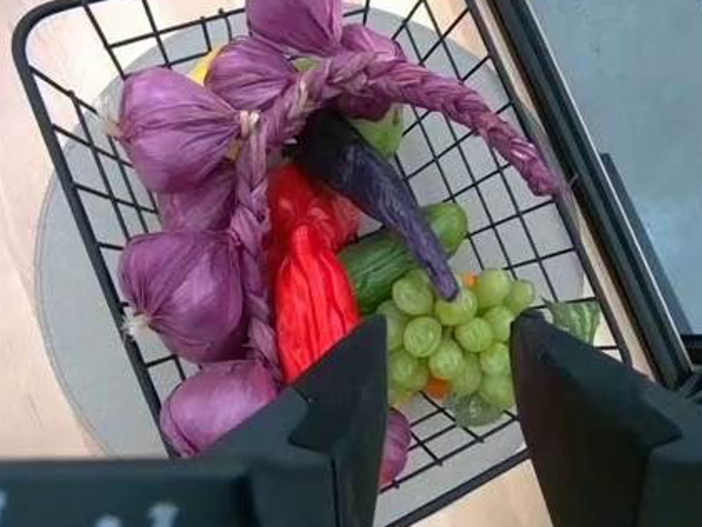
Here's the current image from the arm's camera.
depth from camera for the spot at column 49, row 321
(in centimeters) ~35cm
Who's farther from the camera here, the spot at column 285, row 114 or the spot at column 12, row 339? the spot at column 12, row 339
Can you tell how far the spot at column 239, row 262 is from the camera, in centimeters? ~23cm
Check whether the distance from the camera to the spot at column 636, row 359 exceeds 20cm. yes
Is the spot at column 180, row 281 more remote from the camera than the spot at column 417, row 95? no
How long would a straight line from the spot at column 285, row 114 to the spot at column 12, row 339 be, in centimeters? ~23cm
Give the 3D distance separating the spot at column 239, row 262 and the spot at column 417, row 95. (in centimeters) ~12cm
